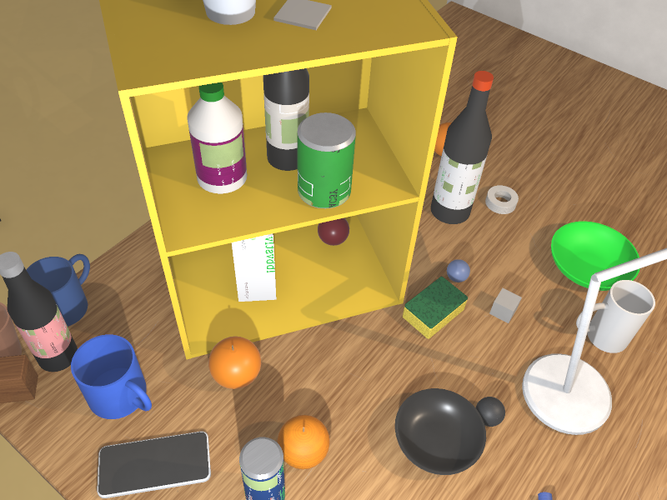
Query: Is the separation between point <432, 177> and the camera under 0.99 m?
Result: No
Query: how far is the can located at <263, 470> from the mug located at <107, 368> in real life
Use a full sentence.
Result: A straight line from the mug located at <107, 368> to the can located at <263, 470> would be 0.349 m long.
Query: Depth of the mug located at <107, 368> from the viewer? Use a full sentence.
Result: The range from the camera to the mug located at <107, 368> is 0.997 m.
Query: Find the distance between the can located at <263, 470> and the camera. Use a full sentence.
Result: Looking through the camera, the can located at <263, 470> is about 0.779 m away.
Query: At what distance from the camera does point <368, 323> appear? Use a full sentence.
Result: Point <368, 323> sits 1.081 m from the camera.
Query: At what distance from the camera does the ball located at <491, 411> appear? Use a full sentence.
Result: Looking through the camera, the ball located at <491, 411> is about 0.943 m away.
